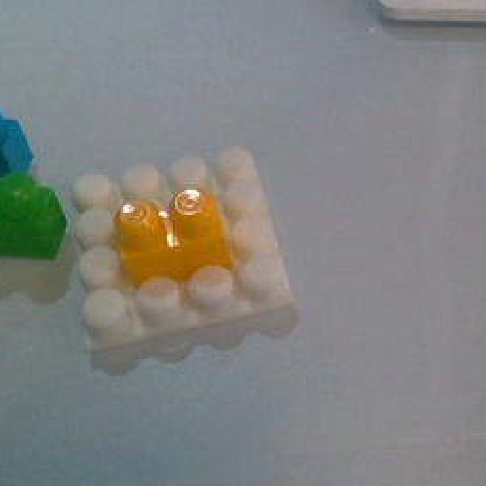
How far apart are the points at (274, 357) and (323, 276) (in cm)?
6.4
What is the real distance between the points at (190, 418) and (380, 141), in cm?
27.8
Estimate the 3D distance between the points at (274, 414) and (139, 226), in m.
0.137
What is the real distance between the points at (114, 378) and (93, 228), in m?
0.097
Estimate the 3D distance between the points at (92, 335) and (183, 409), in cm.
7.6
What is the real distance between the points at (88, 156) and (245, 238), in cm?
16.6
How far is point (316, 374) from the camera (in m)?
0.457
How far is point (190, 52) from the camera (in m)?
0.652
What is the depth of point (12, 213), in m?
0.469
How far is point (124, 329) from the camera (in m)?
0.453
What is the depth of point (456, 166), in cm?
94.9
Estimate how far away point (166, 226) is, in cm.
44.3
